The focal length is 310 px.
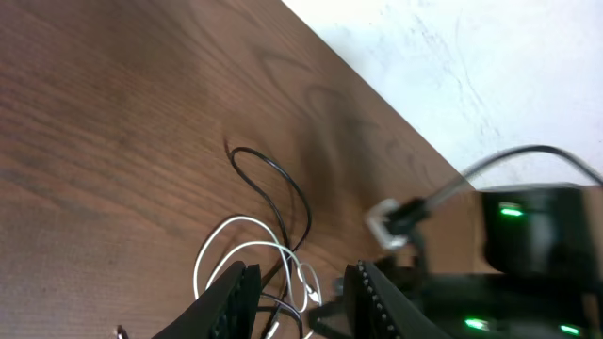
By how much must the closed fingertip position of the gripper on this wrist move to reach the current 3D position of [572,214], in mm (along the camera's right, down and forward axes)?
(188, -3, 116)

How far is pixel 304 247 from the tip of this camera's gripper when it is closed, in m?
0.348

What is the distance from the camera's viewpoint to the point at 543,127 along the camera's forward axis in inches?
24.16

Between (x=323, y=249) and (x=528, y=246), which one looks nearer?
(x=528, y=246)

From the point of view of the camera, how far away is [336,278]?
477mm

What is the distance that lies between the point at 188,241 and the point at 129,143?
113mm

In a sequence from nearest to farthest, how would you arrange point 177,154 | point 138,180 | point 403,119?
point 138,180 < point 177,154 < point 403,119

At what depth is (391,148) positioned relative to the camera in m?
0.633

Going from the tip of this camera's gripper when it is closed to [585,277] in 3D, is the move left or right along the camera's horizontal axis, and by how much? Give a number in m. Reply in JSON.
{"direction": "right", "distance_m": 0.192}

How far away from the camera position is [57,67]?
0.252 metres

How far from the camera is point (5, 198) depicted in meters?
0.224

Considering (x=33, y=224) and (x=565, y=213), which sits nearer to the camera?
(x=565, y=213)

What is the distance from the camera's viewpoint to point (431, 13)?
0.416 metres

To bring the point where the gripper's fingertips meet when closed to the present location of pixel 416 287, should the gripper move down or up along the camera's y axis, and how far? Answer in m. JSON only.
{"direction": "down", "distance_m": 0.062}

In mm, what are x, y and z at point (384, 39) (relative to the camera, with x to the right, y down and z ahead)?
(126, -204, 474)

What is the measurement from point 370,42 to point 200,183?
1.136 ft

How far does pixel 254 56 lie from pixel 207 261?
25.9 centimetres

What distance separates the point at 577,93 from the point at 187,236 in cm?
64.1

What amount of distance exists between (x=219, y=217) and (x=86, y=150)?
14.3cm

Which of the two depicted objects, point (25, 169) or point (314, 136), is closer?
point (25, 169)

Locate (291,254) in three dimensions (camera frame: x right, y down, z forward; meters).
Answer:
(-0.016, 0.114, 0.414)

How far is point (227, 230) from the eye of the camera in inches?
13.83

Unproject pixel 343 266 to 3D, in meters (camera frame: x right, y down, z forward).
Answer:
(0.064, 0.156, 0.493)

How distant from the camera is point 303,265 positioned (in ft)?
1.417

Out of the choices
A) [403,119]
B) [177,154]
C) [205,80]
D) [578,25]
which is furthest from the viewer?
[403,119]

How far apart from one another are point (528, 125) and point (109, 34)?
2.361 ft

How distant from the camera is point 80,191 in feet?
0.840
